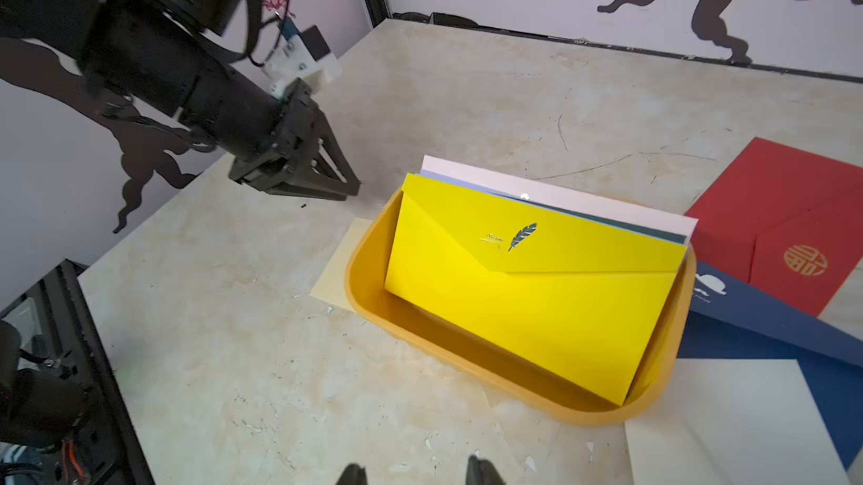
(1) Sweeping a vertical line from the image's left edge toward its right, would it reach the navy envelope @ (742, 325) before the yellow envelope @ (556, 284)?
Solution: No
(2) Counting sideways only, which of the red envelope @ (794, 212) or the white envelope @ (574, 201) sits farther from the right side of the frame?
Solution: The white envelope
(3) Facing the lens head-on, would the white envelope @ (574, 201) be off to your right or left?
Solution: Left
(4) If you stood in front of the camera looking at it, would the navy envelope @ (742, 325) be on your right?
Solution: No
